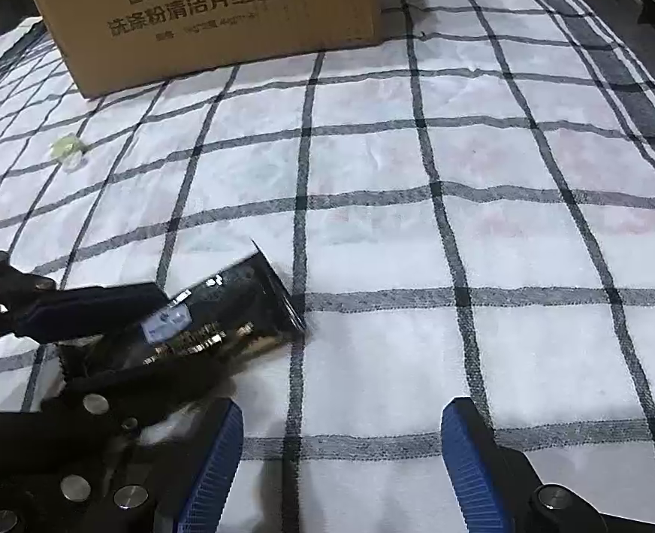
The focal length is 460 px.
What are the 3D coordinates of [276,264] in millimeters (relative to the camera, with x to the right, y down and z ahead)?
(-20, -1, 183)

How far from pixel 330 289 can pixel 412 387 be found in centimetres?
4.9

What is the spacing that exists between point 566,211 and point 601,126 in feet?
0.242

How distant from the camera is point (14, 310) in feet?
0.428

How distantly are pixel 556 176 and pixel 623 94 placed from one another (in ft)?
0.333

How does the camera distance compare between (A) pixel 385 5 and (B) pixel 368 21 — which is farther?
(A) pixel 385 5

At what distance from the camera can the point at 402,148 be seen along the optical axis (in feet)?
0.701

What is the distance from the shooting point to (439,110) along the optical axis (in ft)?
0.748

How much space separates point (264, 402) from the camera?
0.486 feet

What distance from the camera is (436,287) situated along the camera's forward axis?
0.164 metres

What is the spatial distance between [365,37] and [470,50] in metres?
0.068

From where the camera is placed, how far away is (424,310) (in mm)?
159

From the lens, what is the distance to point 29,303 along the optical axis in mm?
135

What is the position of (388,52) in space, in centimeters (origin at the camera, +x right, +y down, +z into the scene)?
(3.8, -13.7, 27.4)

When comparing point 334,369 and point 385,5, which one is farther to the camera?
point 385,5

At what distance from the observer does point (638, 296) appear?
0.146 metres

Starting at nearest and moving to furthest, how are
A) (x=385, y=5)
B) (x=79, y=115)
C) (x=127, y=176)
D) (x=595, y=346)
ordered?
(x=595, y=346)
(x=127, y=176)
(x=79, y=115)
(x=385, y=5)
